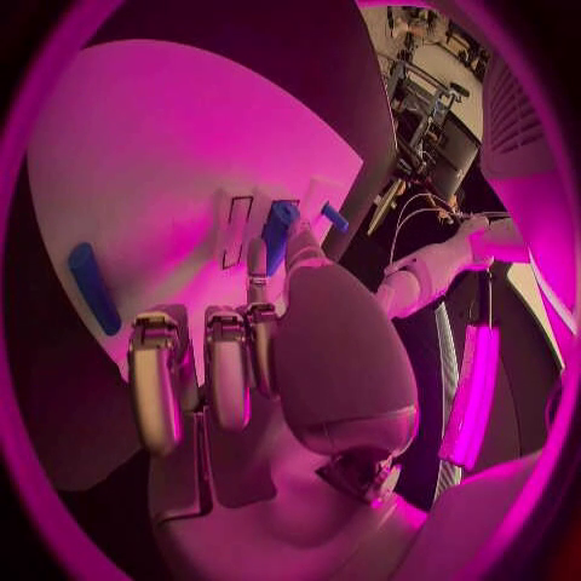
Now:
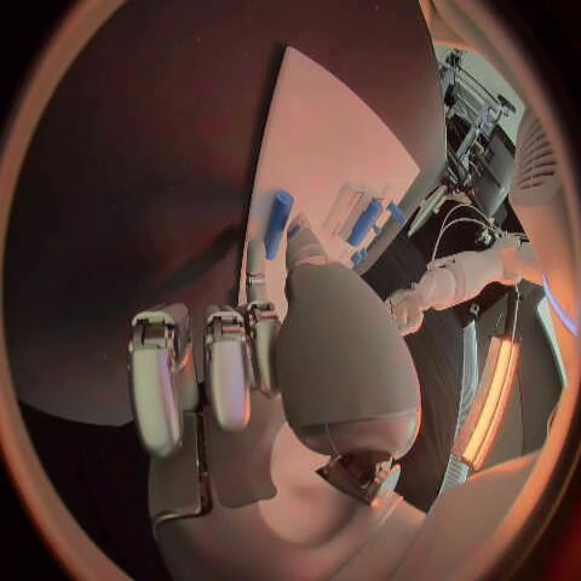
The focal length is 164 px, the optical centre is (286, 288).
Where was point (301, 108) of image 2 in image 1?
out of view
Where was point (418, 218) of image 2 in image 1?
[376, 215]
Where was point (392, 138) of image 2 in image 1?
[295, 111]
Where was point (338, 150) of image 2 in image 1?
[167, 156]
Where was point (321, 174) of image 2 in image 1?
[150, 205]
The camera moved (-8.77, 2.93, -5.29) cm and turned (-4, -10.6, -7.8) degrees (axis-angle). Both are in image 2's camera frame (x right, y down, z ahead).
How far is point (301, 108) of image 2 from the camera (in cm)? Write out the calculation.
In image 1: out of view, so can't triangulate
Depth ≈ 8.0 cm
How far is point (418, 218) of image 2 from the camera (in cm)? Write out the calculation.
In image 1: (376, 215)
Lens distortion: too large to triangulate
Depth ≈ 128.9 cm
